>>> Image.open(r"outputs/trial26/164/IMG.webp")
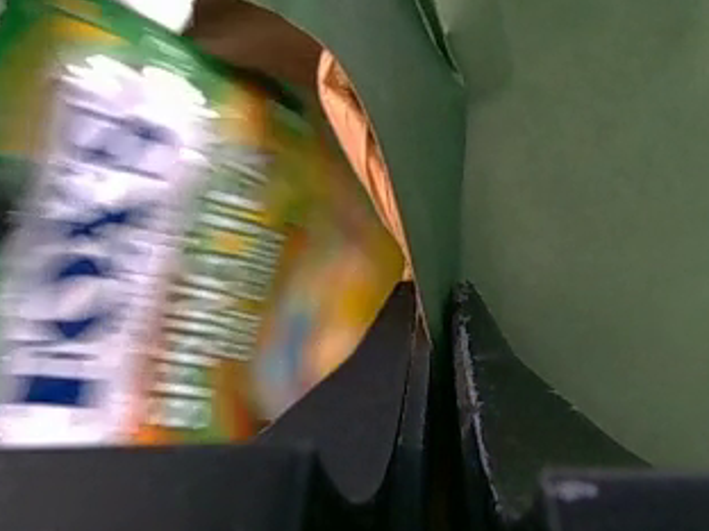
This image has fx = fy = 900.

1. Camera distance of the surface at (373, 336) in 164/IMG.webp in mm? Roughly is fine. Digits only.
116
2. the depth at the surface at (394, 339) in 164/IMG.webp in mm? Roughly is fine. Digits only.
115
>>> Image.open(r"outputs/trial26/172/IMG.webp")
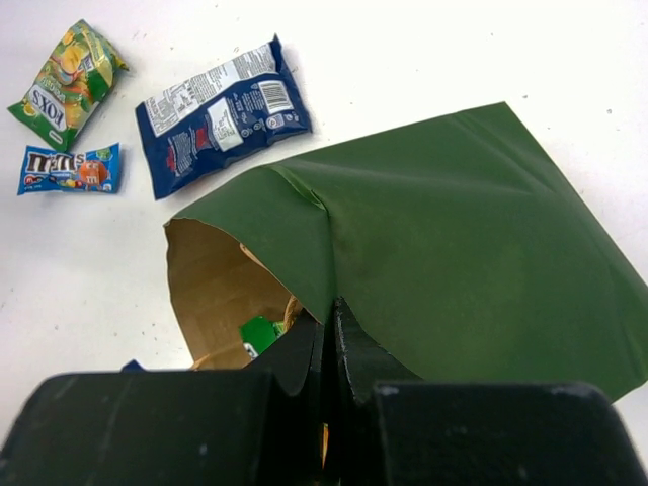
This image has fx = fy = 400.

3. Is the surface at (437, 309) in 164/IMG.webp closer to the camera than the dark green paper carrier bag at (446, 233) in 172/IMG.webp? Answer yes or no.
yes
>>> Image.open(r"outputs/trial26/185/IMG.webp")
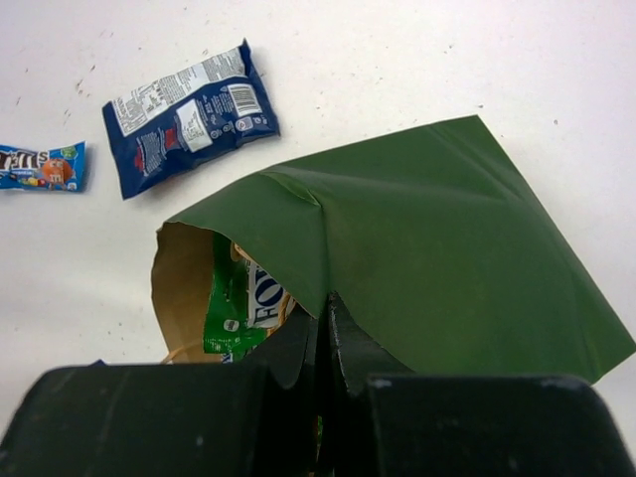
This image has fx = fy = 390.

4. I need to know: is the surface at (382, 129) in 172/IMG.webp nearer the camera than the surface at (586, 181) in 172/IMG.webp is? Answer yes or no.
no
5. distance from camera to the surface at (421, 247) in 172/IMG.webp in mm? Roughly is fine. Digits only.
178
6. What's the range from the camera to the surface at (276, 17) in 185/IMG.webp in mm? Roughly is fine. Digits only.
490
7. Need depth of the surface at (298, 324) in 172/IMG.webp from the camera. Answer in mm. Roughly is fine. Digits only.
111
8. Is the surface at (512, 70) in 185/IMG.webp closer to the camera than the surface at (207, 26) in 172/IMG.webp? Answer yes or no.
yes
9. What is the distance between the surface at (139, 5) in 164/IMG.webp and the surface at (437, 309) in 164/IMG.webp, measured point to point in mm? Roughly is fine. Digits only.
365
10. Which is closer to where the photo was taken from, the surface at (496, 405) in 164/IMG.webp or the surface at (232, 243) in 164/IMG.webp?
surface at (496, 405) in 164/IMG.webp
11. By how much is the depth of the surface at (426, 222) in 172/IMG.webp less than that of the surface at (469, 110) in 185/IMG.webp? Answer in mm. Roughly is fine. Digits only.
232
